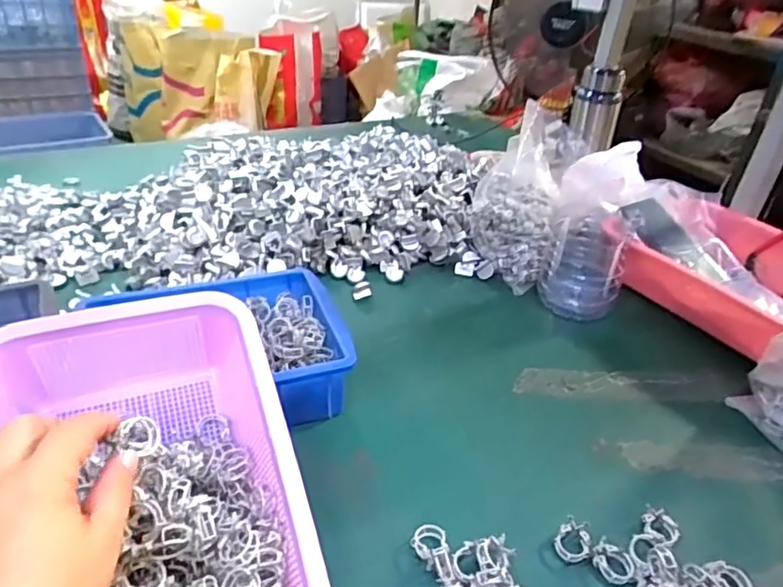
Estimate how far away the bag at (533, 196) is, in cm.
78.9
